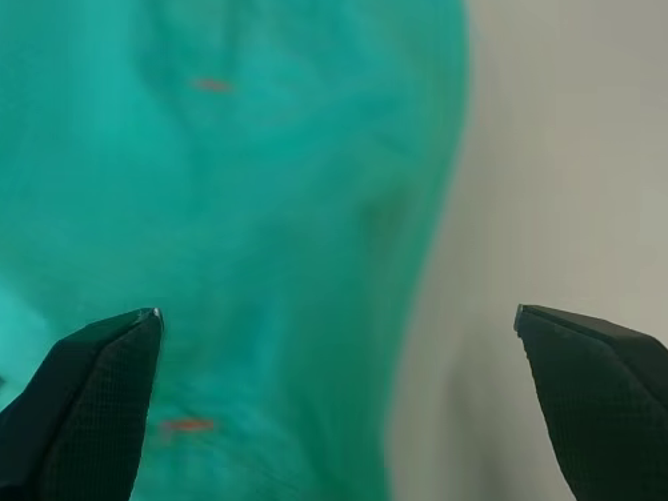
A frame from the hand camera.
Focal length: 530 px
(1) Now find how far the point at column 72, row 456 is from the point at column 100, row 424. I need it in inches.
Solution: about 0.3 inches
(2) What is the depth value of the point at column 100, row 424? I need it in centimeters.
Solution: about 6.9 centimeters
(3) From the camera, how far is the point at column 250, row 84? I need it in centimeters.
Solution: about 16.0 centimeters
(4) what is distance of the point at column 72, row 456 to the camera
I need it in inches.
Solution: about 2.4 inches
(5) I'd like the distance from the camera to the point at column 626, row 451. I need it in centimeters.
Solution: about 7.1 centimeters
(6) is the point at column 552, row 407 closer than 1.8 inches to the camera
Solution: no
